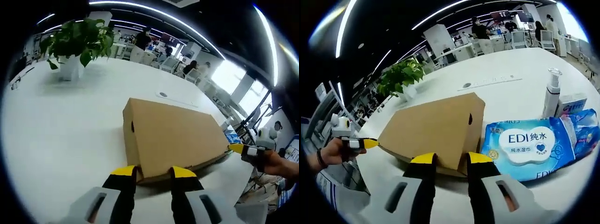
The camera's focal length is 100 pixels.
Can you tell me whether the closed brown cardboard shoe box seen at [170, 138] or the point at [111, 109] is closer to the camera?
[A] the point at [111, 109] [B] the closed brown cardboard shoe box seen at [170, 138]
=> [B]
What distance separates the point at [194, 65] from the camera?
[A] 490 cm [B] 241 cm [C] 344 cm
=> [B]
What's the depth to the point at [174, 44]?
[A] 229 cm [B] 354 cm [C] 546 cm [D] 843 cm
=> [A]
Need to know the nearer one: the point at [73, 159] or the point at [88, 97].
[A] the point at [73, 159] [B] the point at [88, 97]
=> [A]
From this vantage point, how far off is the point at [188, 120]?
[A] 13 cm [B] 9 cm [C] 20 cm
=> [C]
Please report the distance between the lens and the point at [202, 76].
[A] 2051 cm [B] 281 cm [C] 545 cm [D] 1057 cm
=> [B]
